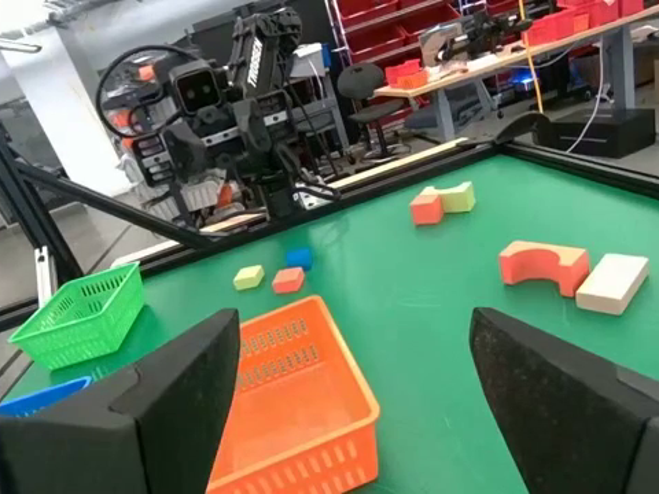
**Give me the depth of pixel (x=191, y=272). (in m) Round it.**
About 0.64 meters.

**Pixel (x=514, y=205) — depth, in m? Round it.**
About 0.53 meters.

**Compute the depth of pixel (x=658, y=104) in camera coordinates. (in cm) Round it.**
About 294 centimeters.

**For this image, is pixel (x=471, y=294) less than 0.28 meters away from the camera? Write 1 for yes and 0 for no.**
0

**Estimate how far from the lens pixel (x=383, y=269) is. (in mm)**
About 482 millimeters.

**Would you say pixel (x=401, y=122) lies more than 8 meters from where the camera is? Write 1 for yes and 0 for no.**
0

